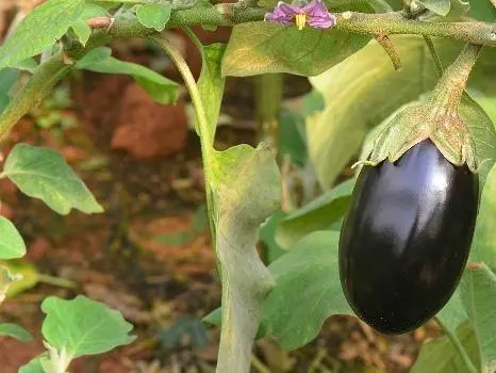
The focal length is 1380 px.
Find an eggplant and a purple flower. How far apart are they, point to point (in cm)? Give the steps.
Eggplant: at (407, 238), depth ≈ 87.2 cm
Purple flower: at (302, 15), depth ≈ 86.1 cm
Difference in the image plane ≈ 15.5 cm
Depth difference = 87.2 − 86.1 = 1.1 cm
Straight-line distance = √(difference in the image plane² + depth difference²) = √(15.5² + 1.1²) = 15.5 cm
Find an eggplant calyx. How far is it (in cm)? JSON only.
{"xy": [423, 130], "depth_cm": 88.2}
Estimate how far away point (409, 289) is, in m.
0.888
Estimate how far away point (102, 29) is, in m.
0.990
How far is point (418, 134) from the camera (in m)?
0.881
